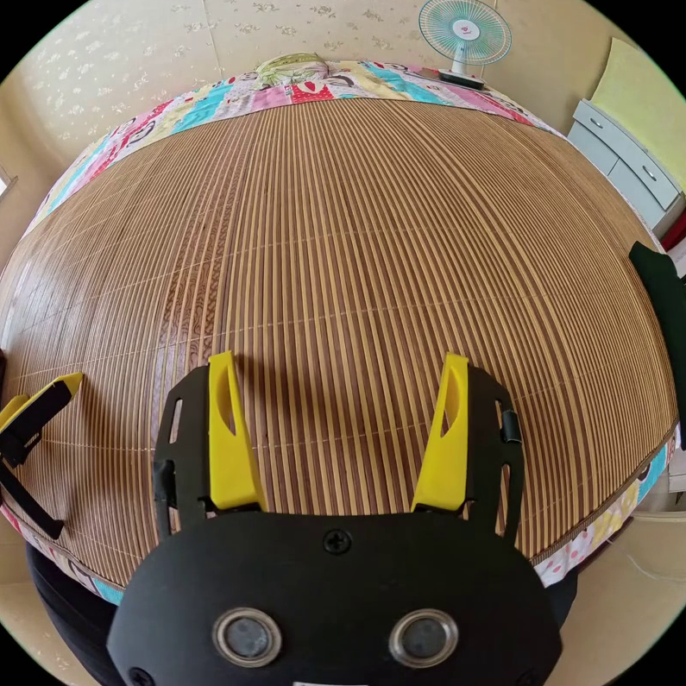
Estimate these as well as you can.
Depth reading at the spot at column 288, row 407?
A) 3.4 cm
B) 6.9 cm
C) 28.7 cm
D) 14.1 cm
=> D) 14.1 cm
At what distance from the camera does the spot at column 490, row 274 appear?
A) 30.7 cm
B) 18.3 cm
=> B) 18.3 cm
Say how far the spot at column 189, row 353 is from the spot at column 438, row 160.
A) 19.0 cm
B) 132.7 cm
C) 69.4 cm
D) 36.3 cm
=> D) 36.3 cm
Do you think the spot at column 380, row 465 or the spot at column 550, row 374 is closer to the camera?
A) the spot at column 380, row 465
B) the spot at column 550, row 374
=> A) the spot at column 380, row 465
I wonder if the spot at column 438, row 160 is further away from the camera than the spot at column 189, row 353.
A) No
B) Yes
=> B) Yes
